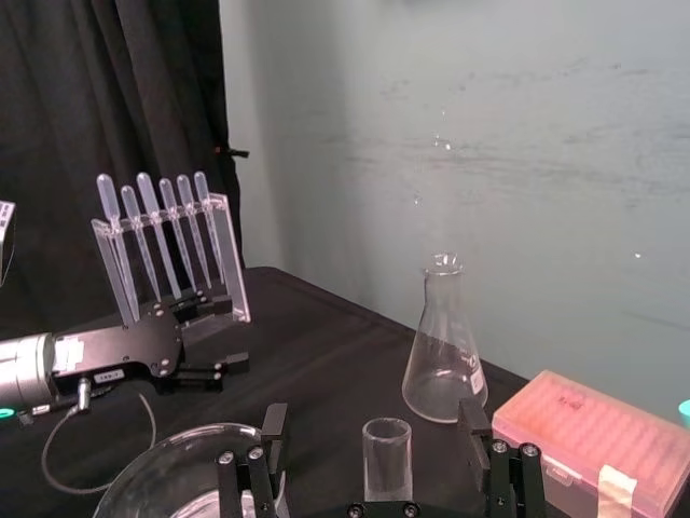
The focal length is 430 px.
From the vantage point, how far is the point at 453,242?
0.85 metres

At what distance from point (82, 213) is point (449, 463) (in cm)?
103.3

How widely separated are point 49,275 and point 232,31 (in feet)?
2.76

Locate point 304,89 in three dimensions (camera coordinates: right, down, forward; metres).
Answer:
(-0.105, -0.436, 1.061)

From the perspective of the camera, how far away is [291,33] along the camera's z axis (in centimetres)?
103.0

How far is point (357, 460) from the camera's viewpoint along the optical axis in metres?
0.39

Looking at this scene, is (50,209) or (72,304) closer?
(50,209)

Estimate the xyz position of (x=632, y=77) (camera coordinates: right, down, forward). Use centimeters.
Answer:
(36.3, -23.6, 53.3)

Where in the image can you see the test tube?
(387, 465)

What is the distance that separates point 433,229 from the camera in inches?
34.61

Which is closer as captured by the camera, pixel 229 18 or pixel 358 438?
pixel 358 438

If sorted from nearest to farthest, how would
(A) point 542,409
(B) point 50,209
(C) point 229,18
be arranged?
(A) point 542,409 < (B) point 50,209 < (C) point 229,18

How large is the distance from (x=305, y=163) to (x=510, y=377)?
33.65 inches

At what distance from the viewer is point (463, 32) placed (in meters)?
0.69

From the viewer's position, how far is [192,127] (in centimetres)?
85.2

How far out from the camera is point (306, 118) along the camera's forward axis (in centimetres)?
109.4

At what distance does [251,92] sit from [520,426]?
120.8cm

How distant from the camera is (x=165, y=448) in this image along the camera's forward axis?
251 millimetres
